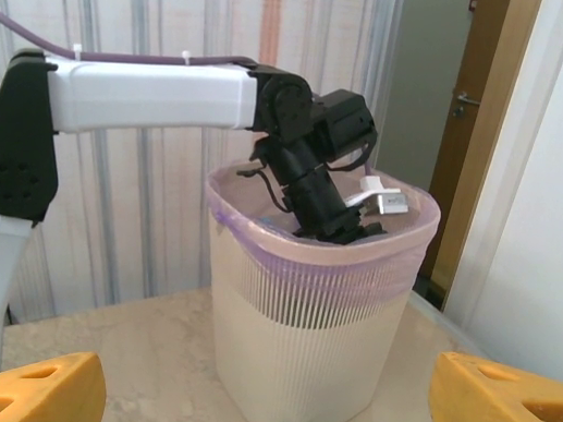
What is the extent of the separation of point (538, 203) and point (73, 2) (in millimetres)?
787

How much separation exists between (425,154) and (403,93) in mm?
407

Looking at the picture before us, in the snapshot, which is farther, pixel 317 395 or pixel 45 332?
pixel 45 332

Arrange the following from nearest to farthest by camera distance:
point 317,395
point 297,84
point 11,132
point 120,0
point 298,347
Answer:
point 11,132 → point 297,84 → point 298,347 → point 317,395 → point 120,0

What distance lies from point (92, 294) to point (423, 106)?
2.188 m

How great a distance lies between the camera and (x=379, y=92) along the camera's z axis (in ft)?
2.938

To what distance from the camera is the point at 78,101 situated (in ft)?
1.091

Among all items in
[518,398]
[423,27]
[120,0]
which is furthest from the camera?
[423,27]

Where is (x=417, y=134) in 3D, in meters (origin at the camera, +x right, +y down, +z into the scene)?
(0.797, -0.447, 2.556)

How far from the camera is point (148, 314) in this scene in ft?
2.439

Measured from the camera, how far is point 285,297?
43.7 centimetres

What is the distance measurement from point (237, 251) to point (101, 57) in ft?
0.766

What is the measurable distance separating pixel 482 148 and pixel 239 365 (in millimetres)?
580

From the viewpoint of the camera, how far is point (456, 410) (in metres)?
0.083

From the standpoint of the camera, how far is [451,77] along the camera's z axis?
2.299 m

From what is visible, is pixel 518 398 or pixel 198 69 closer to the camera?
pixel 518 398

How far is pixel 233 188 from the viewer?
0.552 meters

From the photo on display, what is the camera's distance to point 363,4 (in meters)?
0.827

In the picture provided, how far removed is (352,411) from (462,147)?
1.795 m

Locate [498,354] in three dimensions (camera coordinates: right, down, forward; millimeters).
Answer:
(407, 271, 814)

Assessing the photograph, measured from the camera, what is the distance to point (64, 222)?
72.9 centimetres

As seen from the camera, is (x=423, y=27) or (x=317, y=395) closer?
(x=317, y=395)

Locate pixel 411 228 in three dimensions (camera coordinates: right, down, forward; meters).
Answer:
(0.135, 0.018, 0.453)
